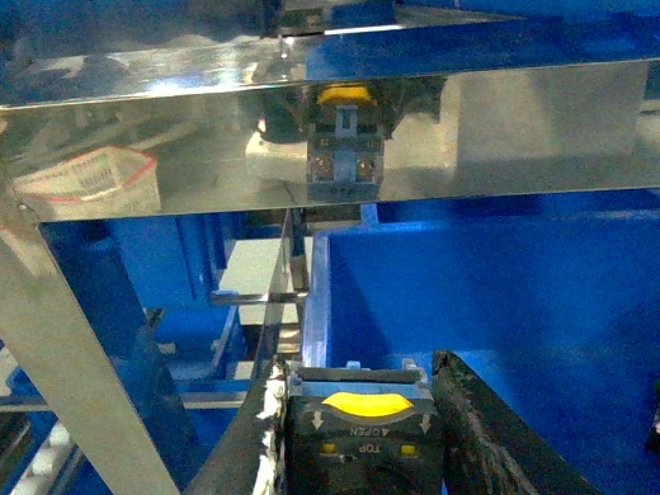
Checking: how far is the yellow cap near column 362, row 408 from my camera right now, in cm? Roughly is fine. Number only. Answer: 9
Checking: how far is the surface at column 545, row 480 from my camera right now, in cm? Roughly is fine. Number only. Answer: 7
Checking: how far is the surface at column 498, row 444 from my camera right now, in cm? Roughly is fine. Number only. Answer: 7
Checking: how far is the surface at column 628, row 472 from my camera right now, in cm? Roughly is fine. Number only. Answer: 47
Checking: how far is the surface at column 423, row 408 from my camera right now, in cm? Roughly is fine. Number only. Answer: 9
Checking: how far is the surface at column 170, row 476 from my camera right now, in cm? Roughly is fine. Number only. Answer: 26
